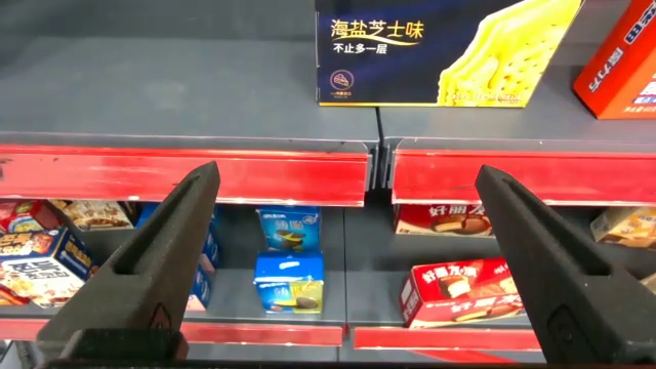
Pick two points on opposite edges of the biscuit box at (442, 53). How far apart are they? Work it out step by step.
Physical size ≈ 15.2 cm
Edges: (316, 53), (554, 53)
Size in the image = 554 - 316 = 238 px
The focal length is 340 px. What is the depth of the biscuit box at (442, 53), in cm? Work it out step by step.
Depth = focal length · physical size / size in the image = 340 · 15.2 / 238 = 21.7 cm
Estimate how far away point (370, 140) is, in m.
0.23
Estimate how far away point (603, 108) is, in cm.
23.3
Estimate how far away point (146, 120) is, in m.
0.24
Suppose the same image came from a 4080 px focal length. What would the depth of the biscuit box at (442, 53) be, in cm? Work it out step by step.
Depth = focal length · physical size / size in the image = 4080 · 15.2 / 238 = 260.6 cm
